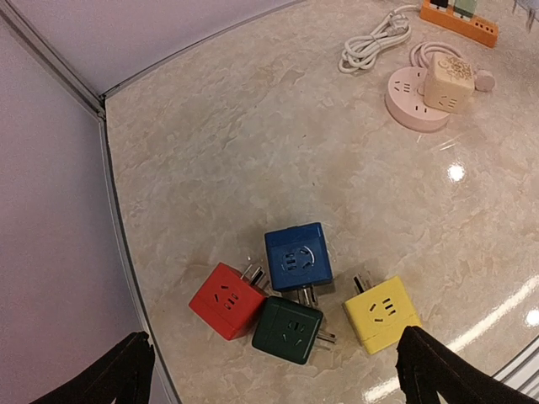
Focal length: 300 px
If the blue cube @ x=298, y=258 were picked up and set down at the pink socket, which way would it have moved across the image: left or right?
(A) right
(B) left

(A)

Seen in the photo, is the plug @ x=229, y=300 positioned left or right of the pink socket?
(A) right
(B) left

(B)

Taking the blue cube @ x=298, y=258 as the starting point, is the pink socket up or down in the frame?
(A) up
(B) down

(A)

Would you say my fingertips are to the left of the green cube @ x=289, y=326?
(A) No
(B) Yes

(B)

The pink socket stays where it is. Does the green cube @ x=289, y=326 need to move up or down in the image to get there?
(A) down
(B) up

(B)

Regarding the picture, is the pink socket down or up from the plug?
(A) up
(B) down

(A)

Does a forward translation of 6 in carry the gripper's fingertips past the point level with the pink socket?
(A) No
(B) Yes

(A)

